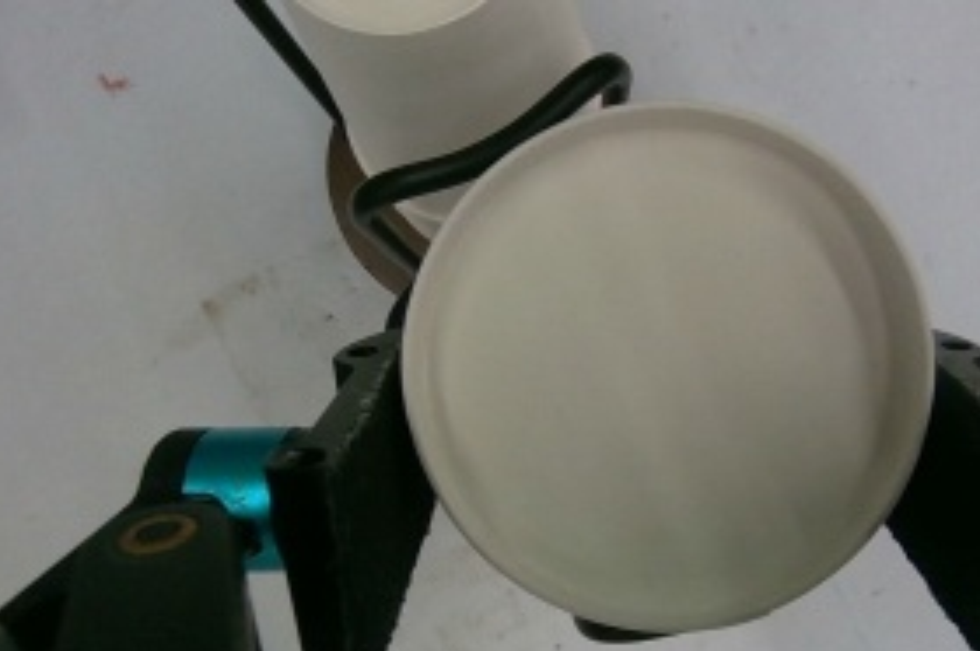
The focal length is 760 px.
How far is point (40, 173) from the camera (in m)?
0.28
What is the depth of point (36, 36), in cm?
28.3
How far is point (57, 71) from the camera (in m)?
0.28
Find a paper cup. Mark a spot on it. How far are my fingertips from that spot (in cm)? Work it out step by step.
Where the fingertips would meet: at (650, 463), depth ≈ 11.2 cm
Paper cup: at (670, 334), depth ≈ 9.2 cm
Ahead = object depth - fingertip depth = 9.2 - 11.2 = -2.0 cm
Right of the fingertips ≈ 0.1 cm
Down from the fingertips ≈ -1.7 cm
Total distance = √(ahead² + right² + down²) = √((-2.0)² + 0.1² + (-1.7)²) = 2.6 cm
